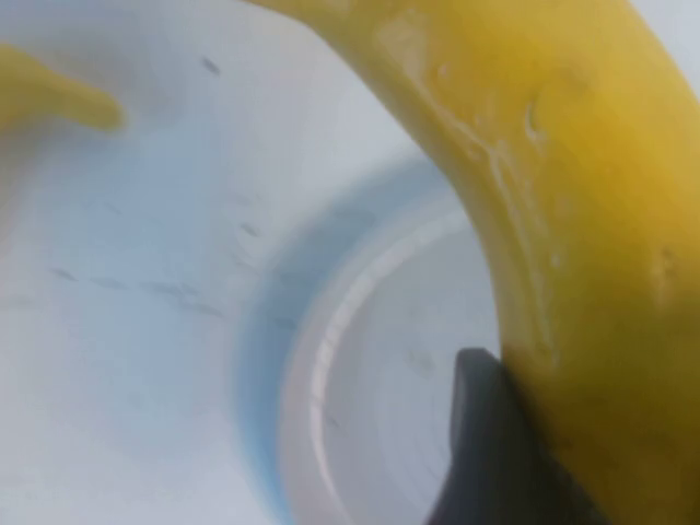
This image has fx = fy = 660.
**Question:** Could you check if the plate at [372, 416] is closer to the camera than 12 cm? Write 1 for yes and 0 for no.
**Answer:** 0

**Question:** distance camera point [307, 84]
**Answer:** 25.3 cm

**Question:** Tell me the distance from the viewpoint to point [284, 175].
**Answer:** 25.3 cm

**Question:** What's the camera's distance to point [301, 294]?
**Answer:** 25.2 cm

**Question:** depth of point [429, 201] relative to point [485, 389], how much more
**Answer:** 14.7 cm

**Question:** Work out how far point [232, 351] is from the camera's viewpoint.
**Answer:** 25.4 cm

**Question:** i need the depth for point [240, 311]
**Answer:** 25.3 cm

